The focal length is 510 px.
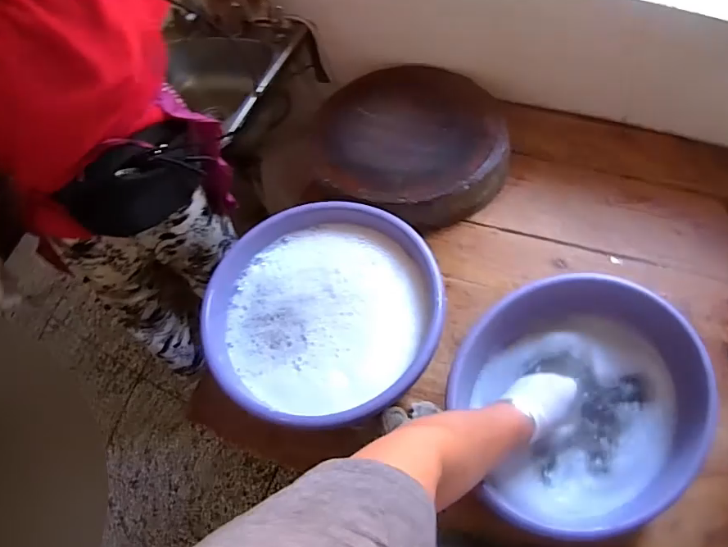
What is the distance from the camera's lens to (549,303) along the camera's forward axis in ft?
2.11

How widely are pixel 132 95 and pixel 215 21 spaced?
48.9cm

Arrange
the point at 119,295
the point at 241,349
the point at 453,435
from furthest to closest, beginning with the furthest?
the point at 119,295
the point at 241,349
the point at 453,435

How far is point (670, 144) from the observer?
0.87m

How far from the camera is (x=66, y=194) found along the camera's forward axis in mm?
719

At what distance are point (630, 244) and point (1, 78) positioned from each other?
40.67 inches

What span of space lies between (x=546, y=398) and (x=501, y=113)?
579mm

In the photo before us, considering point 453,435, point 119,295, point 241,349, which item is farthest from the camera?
point 119,295

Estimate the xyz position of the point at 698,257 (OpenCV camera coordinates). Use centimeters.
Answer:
(59.5, -1.1, 76.0)

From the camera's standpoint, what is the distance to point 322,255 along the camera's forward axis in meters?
0.78

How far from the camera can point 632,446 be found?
59.9 centimetres

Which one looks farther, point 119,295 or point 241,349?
point 119,295

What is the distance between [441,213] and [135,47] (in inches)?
22.35

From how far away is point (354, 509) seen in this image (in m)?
0.26

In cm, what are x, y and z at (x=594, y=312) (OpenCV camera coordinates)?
(31.9, 6.1, 65.1)

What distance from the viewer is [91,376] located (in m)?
1.63

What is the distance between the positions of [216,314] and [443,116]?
1.828 ft

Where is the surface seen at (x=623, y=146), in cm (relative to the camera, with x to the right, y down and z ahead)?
(52.4, -24.6, 89.7)

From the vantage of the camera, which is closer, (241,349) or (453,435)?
(453,435)

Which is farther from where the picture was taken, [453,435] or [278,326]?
[278,326]

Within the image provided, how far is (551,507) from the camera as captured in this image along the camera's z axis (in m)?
0.56

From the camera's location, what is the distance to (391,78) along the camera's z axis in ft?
3.35

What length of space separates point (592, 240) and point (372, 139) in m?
0.45
